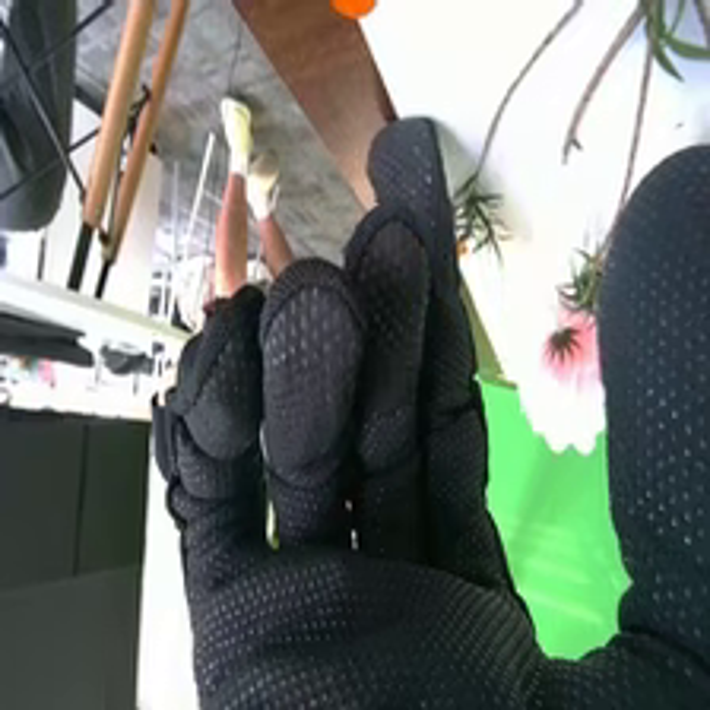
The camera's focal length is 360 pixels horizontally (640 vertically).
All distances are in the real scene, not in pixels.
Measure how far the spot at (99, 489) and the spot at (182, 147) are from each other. Estimated: 112 cm.
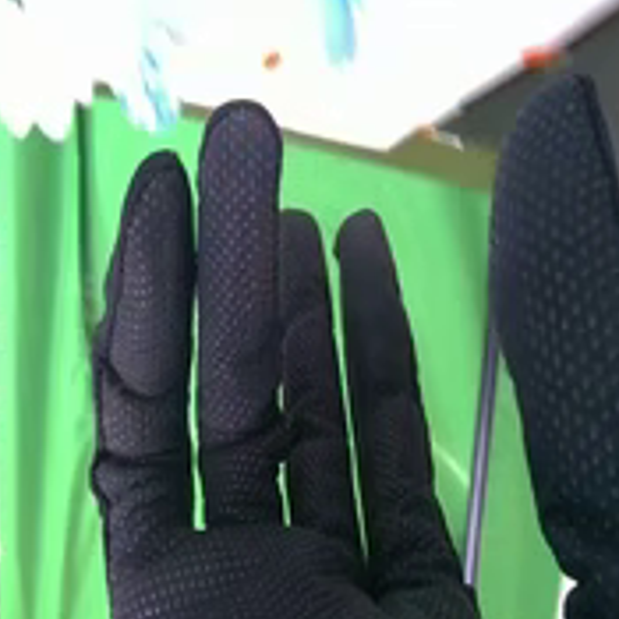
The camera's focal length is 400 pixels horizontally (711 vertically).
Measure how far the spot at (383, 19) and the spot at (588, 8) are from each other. Estimated: 8 cm.
